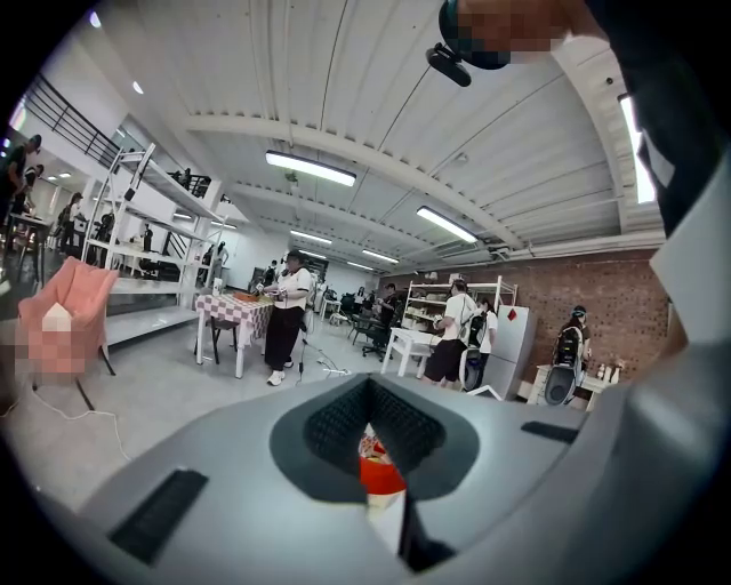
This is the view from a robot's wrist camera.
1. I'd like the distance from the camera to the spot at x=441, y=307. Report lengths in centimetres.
around 411.9 cm
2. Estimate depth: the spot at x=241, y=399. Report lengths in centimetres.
around 112.6 cm
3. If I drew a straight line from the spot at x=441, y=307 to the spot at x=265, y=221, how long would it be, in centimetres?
around 529.8 cm
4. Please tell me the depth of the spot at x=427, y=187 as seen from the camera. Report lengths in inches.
around 73.1 in
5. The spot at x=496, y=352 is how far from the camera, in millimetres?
around 2145 mm
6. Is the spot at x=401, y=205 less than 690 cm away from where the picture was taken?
yep
